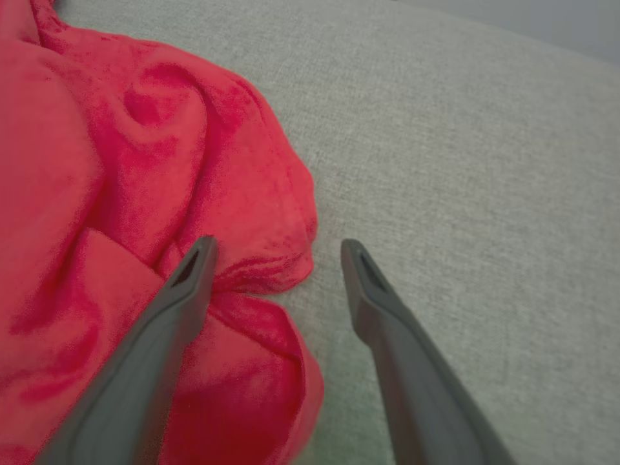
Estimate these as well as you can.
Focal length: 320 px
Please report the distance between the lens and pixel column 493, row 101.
It's 17.4 centimeters away.
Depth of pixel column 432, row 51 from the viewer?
19.0 centimeters, roughly.
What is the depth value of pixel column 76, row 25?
Its depth is about 16.4 centimeters.
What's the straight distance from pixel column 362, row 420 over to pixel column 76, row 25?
Best guess: 24.1 centimeters.
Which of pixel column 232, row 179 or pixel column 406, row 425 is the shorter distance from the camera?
That's pixel column 406, row 425.
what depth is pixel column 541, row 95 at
Its depth is about 18.4 centimeters.
